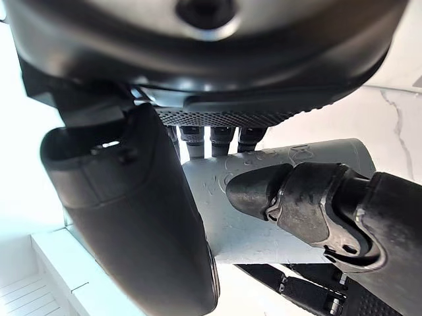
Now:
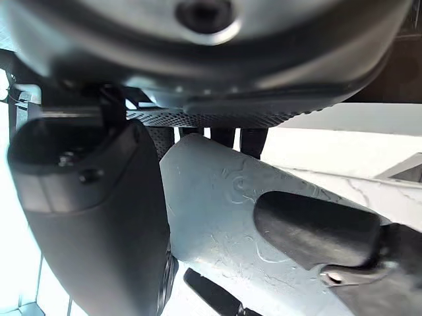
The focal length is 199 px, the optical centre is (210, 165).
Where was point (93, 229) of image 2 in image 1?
moved
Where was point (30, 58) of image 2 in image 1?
on the gripper
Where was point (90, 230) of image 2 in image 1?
moved
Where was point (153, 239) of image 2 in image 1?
on the gripper
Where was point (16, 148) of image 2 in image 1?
on the gripper
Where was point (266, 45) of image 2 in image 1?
on the gripper
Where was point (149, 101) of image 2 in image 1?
on the gripper
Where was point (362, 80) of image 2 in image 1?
on the gripper
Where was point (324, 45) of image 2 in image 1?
on the gripper
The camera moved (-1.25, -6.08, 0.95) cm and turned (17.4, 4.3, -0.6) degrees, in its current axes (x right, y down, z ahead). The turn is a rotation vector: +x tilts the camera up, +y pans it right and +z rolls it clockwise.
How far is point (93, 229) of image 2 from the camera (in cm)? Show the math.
In image 1: it moved, so can't triangulate
Depth by eye ~ 4.8 cm
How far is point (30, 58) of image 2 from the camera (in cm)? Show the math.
In image 1: it moves with the camera, so can't triangulate
Depth by eye ~ 4.5 cm
